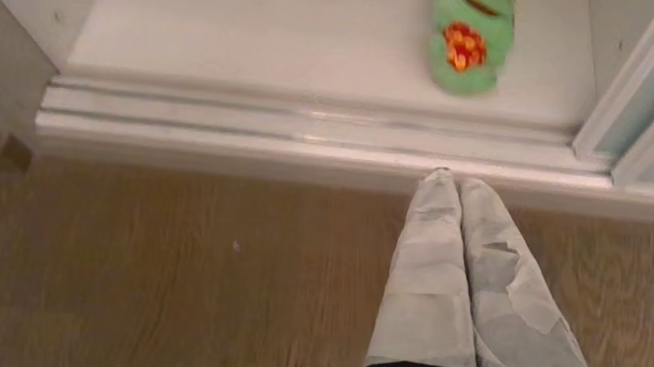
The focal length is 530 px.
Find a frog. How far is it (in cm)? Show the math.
Location: (474, 8)
Endpoints: (435, 28), (513, 38)
Size in the image = sqrt((513 - 435)^2 + (38 - 28)^2) = 79 px
Actual size ≈ 11.2 cm
Depth = focal length * actual size / size in the image = 530 * 11.2 / 79 = 75.1 cm
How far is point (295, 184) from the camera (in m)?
0.762
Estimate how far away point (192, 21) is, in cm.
76.5
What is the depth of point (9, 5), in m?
0.630
